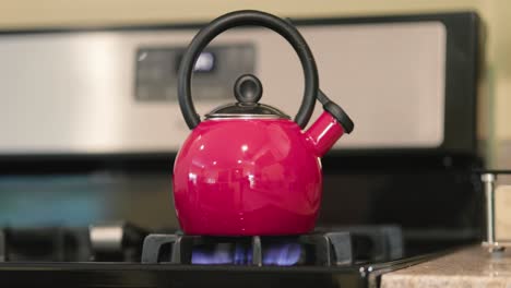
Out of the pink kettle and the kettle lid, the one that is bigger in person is the pink kettle.
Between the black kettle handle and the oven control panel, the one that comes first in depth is the black kettle handle.
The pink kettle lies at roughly 5 ft from the camera.
